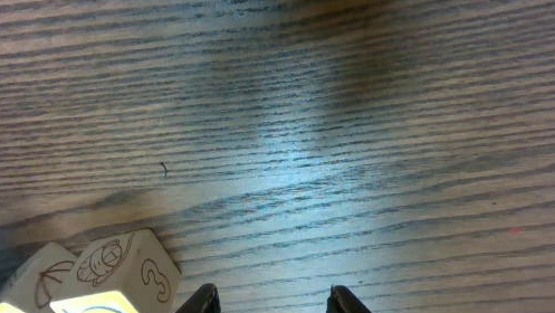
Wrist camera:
### how far the surface at (289, 269) from the surface at (518, 192)
About 8.8 cm apart.

### The surface at (440, 269) and the surface at (518, 192): which one is nearer to the camera?
Pretty sure it's the surface at (518, 192).

### Using depth, how far is the surface at (440, 269) from the surface at (105, 189)?
Approximately 13.4 cm.

### distance camera the surface at (439, 227)
13.3 cm or so.

### What's the range from the camera to the surface at (475, 83)?
Its depth is about 10.5 cm.

### What's the camera depth reading for the surface at (105, 189)?
It's roughly 13.1 cm from the lens.

### Quick one: depth of the surface at (16, 180)?
Estimated at 13.2 cm.

